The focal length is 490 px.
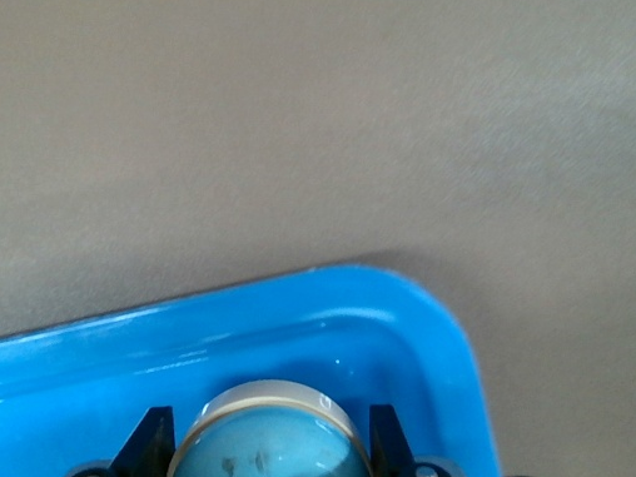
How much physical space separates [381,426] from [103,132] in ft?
0.453

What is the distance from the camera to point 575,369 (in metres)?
0.166

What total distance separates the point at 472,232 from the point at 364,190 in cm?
3.9

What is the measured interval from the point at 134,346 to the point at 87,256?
0.047m

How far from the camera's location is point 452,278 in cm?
16.8

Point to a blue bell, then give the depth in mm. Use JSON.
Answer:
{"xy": [271, 472], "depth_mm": 122}

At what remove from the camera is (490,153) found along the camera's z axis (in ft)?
0.543

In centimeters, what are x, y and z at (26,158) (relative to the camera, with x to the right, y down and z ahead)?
(-10.8, -3.0, 17.6)

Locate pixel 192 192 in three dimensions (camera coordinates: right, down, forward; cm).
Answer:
(-4.5, -1.7, 17.2)

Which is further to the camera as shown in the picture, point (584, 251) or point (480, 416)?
point (584, 251)

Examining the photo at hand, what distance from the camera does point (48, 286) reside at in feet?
0.581

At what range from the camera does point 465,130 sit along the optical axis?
16.6cm

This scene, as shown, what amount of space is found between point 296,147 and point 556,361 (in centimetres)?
11.6

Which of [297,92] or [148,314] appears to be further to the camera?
[297,92]

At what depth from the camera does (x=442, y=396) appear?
13.9cm

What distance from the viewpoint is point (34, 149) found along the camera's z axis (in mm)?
175

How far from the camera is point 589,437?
0.546 ft
